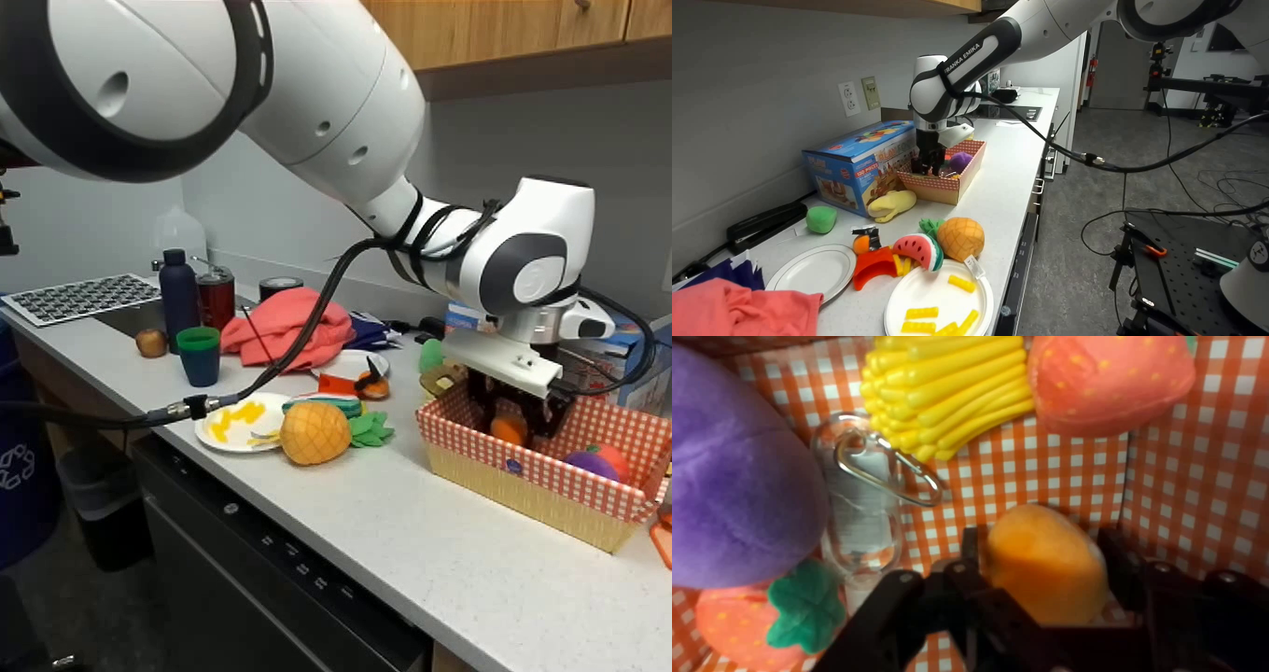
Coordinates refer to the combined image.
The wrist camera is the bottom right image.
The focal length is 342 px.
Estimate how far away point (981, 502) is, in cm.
17.2
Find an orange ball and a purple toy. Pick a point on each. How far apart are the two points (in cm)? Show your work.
Orange ball: at (1045, 569), depth: about 13.5 cm
Purple toy: at (742, 477), depth: about 11.7 cm
Offset in the image plane: about 11.3 cm
Depth offset = 13.5 - 11.7 = 1.8 cm
Distance = sqrt(offset in the image plane^2 + depth offset^2) = sqrt(11.3^2 + 1.8^2) = 11.4 cm
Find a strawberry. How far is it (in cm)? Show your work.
Location: (1110, 382)
Opposite edges: (1031, 386), (1191, 386)
Size in the image = 1191 - 1031 = 160 px
Real size: about 5.3 cm
Depth = focal length * real size / size in the image = 342 * 5.3 / 160 = 11.3 cm
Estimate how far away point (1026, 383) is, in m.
0.129
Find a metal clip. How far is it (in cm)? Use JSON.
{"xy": [867, 480], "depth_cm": 15.3}
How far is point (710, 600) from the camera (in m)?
0.144
